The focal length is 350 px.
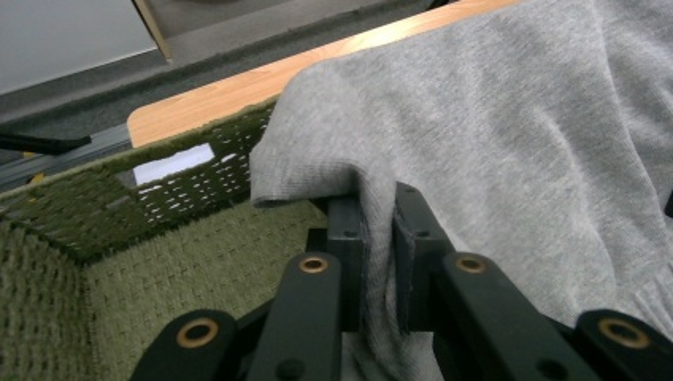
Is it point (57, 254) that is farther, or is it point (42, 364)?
point (57, 254)

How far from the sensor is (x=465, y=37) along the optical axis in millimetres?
142

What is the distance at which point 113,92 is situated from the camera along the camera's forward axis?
4.395 feet

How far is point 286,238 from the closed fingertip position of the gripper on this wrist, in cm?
25.7

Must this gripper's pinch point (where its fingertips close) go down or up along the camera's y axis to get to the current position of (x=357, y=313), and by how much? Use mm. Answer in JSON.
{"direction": "down", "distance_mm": 20}

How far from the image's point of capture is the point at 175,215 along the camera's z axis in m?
0.363

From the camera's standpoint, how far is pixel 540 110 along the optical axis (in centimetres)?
13.5

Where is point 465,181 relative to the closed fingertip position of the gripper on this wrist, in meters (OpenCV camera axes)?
(0.035, -0.011, 0.006)

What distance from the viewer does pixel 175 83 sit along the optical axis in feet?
4.510

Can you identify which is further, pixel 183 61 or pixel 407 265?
pixel 183 61

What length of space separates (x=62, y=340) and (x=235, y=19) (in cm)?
157.6

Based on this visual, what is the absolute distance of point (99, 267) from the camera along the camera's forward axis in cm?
34.1

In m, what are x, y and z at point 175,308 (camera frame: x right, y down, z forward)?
(-0.152, 0.111, 0.322)

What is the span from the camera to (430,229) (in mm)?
79

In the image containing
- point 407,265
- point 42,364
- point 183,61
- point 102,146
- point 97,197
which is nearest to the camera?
point 407,265

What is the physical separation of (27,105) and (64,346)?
141.6 centimetres

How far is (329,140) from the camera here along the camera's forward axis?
3.42 inches

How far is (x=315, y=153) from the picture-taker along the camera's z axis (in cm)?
8.4

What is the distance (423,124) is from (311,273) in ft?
0.235

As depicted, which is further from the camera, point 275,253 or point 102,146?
point 102,146

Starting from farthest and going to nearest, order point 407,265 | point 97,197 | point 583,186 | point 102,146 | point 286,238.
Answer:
1. point 102,146
2. point 286,238
3. point 97,197
4. point 583,186
5. point 407,265

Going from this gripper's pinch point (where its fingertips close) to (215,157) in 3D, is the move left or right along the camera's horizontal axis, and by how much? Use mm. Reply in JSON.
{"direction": "left", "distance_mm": 125}

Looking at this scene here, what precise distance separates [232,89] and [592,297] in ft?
1.604

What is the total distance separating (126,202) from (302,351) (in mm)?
329

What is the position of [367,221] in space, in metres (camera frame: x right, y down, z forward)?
(0.008, 0.008, 0.087)

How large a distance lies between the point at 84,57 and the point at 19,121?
1.108 ft

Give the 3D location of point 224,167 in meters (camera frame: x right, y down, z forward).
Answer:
(-0.112, -0.023, 0.344)
